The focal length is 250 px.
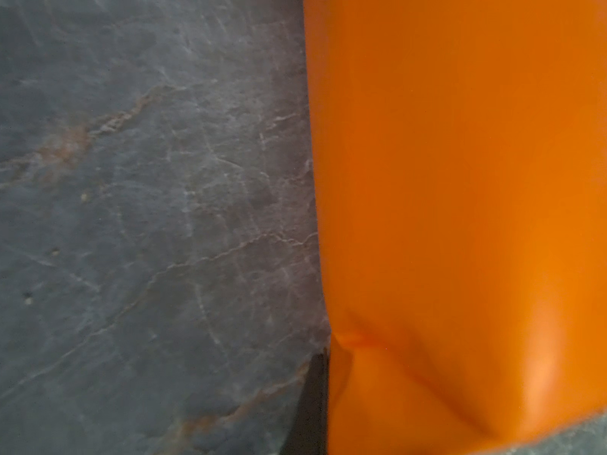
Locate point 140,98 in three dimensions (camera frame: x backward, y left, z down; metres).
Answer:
(-0.094, 0.057, -0.042)

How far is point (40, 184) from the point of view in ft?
0.294

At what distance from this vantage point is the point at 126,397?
9.2 centimetres

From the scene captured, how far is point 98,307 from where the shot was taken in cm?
9.2

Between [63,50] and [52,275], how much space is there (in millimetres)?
69

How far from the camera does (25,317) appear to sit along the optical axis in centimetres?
8.9

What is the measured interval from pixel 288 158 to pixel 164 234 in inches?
2.04

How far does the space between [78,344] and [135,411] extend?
2.8cm

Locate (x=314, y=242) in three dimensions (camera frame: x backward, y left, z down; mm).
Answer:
(-103, -5, 5)

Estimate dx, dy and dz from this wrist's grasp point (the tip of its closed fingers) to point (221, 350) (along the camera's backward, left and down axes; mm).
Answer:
(-2, 36, -8)

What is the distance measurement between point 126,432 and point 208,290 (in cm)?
5.0

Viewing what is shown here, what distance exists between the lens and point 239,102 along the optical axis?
3.91 inches

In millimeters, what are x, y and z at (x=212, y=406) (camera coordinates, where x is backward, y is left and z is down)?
(-96, 32, 60)

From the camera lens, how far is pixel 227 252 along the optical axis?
0.098m

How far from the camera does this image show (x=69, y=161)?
91 millimetres

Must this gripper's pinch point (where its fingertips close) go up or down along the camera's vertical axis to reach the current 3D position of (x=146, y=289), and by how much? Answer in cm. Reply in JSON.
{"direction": "up", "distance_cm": 3.0}

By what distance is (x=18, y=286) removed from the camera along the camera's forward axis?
88 millimetres

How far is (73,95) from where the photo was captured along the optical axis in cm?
9.1

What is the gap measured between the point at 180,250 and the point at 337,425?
0.072 metres

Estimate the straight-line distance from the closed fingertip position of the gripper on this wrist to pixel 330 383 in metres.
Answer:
0.019

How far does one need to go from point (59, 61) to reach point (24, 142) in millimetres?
27
